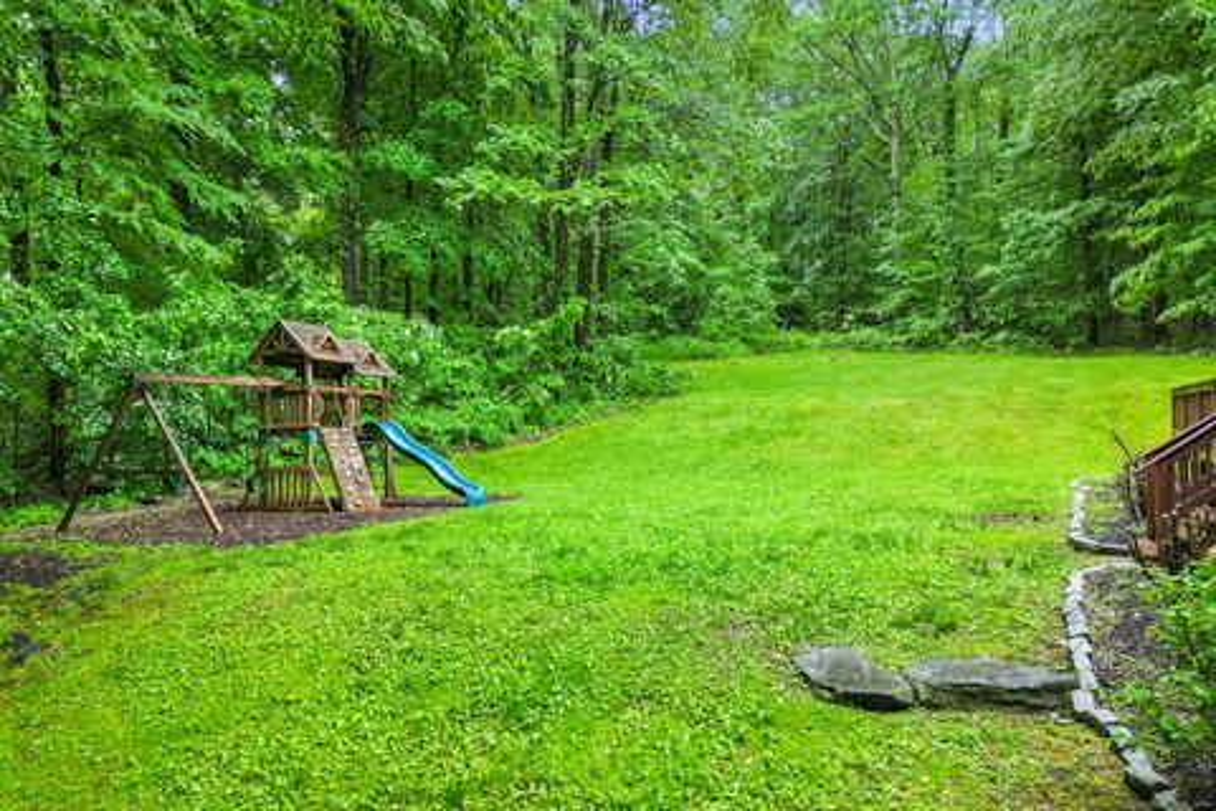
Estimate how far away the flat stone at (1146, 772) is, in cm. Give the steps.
Edge pixels: (1123, 753), (1156, 793)
True span: about 21.9 cm
Span in pixels = sqrt((1156 - 1123)^2 + (793 - 753)^2) = 52 px
Focal length: about 740 px
Distance = focal length * true span / span in pixels = 740 * 21.9 / 52 = 311.7 cm
